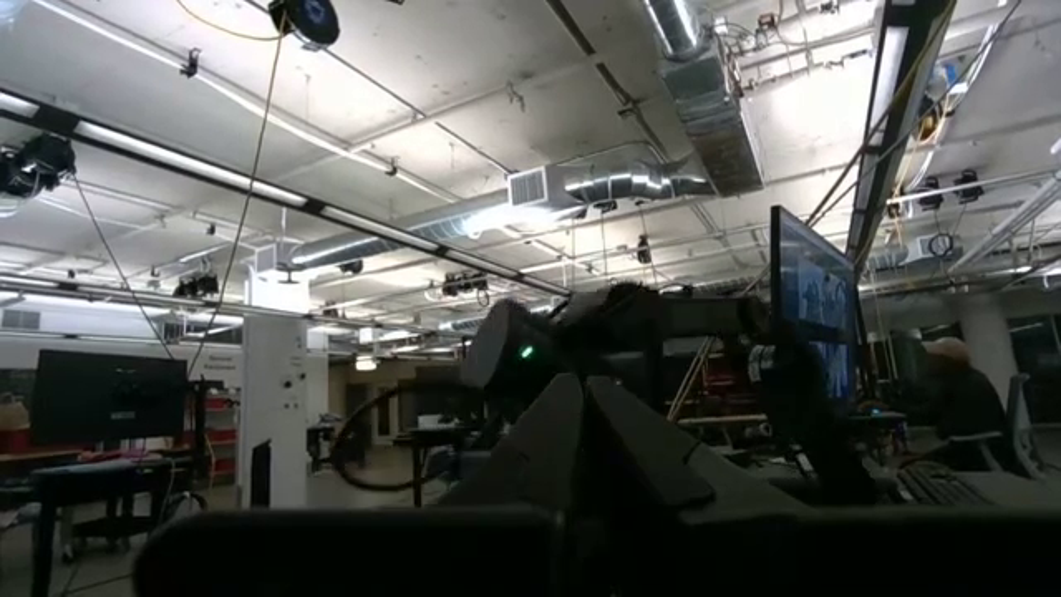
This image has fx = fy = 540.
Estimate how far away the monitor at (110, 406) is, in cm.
204.6
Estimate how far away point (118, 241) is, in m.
4.100
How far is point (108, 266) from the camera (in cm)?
438.1
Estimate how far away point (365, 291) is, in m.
4.928
